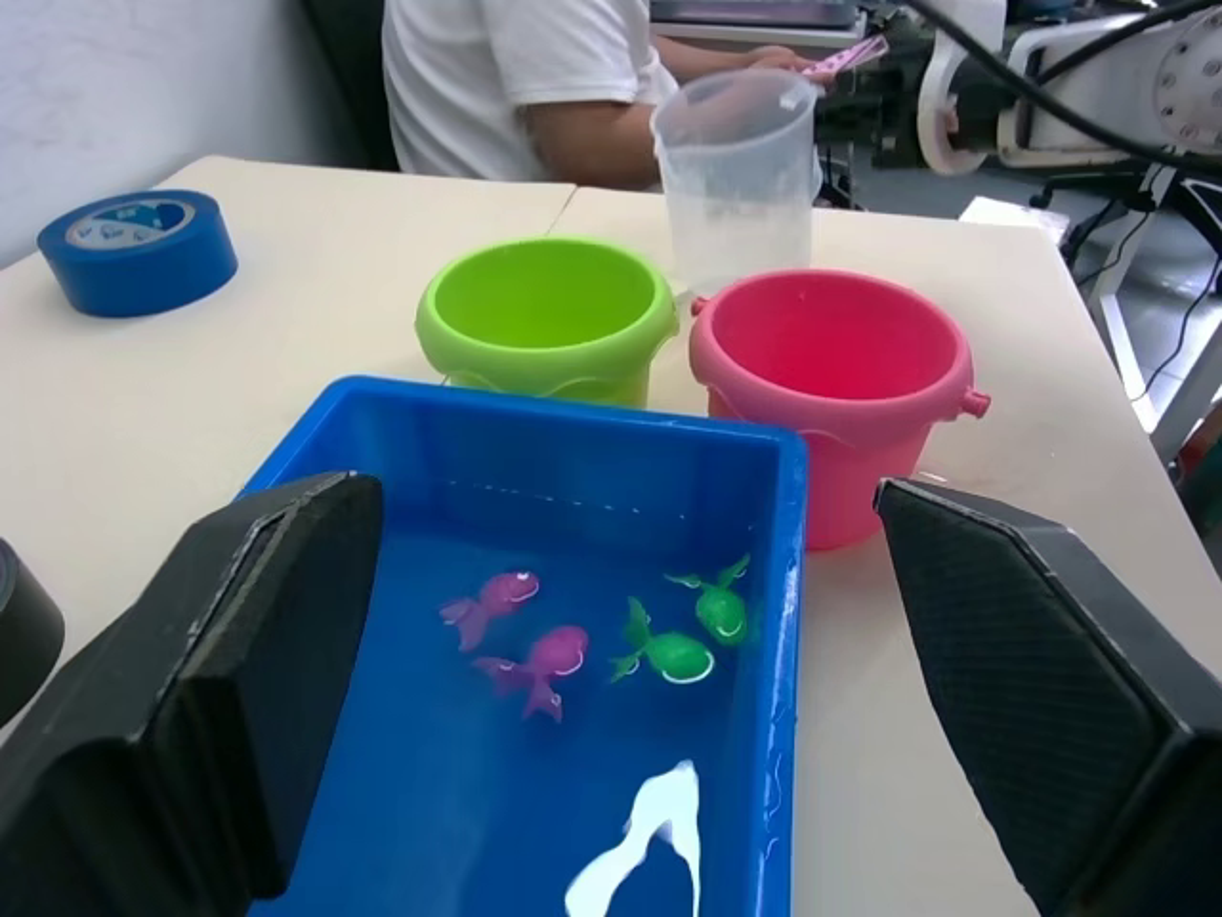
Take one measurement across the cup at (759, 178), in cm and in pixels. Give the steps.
True span ≈ 9.1 cm
Opposite edges: (663, 189), (819, 172)
Span in pixels = √((819 - 663)² + (189 - 172)²) = 157 px
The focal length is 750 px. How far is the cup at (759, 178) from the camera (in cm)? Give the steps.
Depth = focal length · true span / span in pixels = 750 · 9.1 / 157 = 43.5 cm
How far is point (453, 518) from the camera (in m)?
0.337
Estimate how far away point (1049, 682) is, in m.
0.067
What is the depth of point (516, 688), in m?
0.280
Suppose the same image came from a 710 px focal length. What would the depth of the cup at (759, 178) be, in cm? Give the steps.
Depth = focal length · true span / span in pixels = 710 · 9.1 / 157 = 41.2 cm
